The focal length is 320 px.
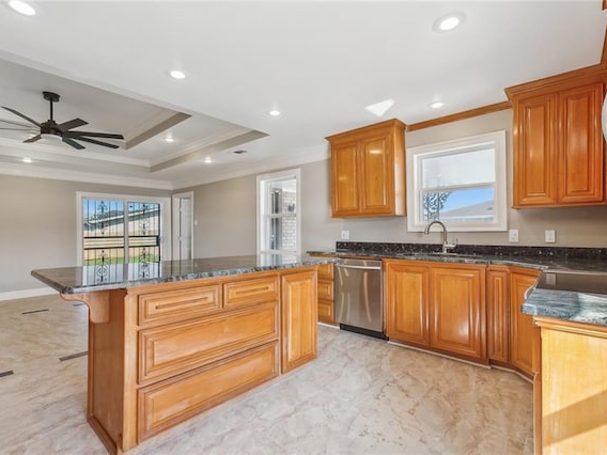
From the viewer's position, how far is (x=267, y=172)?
17.9 feet

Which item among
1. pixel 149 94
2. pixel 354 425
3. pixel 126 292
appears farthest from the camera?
pixel 149 94

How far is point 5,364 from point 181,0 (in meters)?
3.29

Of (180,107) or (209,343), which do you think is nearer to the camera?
(209,343)

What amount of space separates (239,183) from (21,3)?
4.31m

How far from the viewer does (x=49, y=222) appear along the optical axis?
19.9ft

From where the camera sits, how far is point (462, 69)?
2422 mm

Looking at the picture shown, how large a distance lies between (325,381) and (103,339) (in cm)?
157

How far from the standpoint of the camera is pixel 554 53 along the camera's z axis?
87.1 inches

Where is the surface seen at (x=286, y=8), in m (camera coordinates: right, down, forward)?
(-0.09, -1.21, 1.77)

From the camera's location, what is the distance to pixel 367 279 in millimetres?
3457

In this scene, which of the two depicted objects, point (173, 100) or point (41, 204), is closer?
point (173, 100)

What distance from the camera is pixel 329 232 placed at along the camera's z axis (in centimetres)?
455

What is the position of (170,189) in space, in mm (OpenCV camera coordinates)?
(-3172, -904, 7671)

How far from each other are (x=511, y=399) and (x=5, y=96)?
217 inches

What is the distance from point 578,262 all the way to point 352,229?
92.4 inches

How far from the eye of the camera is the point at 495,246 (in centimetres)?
318

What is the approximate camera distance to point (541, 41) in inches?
81.2

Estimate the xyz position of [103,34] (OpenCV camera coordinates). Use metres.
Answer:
(-1.24, -1.19, 1.99)

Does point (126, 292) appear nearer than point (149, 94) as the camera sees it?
Yes

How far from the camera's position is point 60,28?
6.29 ft

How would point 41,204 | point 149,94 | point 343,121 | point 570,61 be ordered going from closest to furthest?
point 570,61 → point 149,94 → point 343,121 → point 41,204

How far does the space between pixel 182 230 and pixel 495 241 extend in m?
6.53
